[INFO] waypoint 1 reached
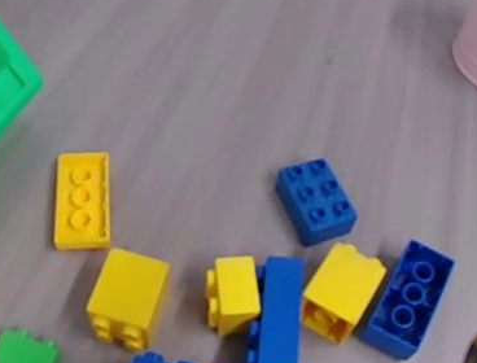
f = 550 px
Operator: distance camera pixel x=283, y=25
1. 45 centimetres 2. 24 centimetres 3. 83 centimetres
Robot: 1.
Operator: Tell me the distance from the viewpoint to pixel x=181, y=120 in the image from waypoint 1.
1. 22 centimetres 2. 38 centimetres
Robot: 2.
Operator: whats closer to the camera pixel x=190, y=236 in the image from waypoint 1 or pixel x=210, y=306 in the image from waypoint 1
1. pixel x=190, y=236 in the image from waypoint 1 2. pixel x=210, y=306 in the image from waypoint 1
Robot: 2.
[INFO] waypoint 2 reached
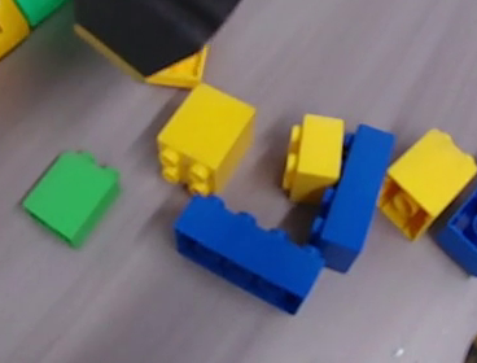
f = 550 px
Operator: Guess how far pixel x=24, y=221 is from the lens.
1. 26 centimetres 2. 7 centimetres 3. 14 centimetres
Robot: 1.
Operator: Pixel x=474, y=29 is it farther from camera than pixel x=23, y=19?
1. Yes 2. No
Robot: 1.
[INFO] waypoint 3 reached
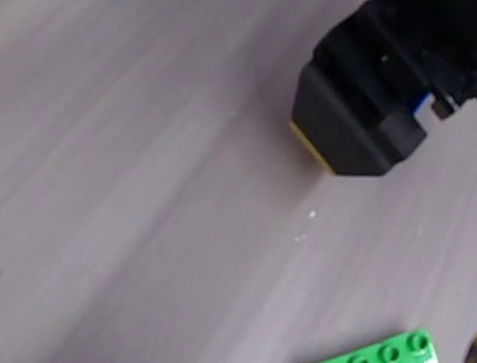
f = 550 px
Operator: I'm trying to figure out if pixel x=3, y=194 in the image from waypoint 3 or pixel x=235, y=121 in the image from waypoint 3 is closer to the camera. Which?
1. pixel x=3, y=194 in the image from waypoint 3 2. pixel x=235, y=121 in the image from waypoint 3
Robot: 1.
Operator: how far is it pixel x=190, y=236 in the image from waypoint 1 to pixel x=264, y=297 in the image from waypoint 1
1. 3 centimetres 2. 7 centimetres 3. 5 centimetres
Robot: 2.
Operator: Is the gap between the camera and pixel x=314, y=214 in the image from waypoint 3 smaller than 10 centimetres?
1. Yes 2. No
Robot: 2.
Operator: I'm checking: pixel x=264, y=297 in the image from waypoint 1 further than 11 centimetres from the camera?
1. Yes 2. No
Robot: 1.
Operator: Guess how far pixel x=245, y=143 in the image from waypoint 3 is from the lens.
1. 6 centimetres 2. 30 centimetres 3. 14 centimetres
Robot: 2.
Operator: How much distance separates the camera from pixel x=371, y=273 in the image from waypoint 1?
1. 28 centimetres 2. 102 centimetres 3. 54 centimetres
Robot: 1.
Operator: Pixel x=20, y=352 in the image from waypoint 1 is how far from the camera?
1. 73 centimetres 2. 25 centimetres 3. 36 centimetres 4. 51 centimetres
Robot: 2.
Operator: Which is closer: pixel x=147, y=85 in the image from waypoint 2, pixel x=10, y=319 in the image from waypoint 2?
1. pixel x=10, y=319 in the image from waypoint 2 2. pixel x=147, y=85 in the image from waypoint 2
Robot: 1.
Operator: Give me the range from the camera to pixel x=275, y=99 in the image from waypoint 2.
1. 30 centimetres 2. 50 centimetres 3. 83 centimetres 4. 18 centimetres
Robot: 1.
